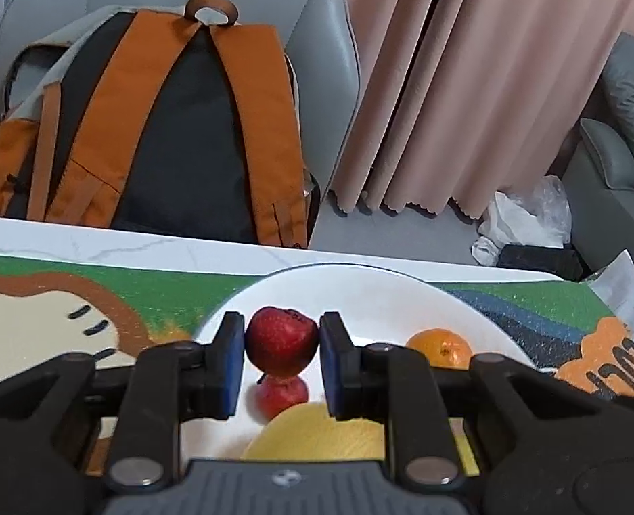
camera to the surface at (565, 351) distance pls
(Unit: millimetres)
365 mm
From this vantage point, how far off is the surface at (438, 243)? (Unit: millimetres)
1790 mm
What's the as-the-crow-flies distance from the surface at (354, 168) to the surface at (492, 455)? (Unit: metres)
1.597 m
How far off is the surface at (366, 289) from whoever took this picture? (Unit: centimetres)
29.8 cm
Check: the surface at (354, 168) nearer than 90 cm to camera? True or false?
false
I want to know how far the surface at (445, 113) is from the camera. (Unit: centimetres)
156.3 cm
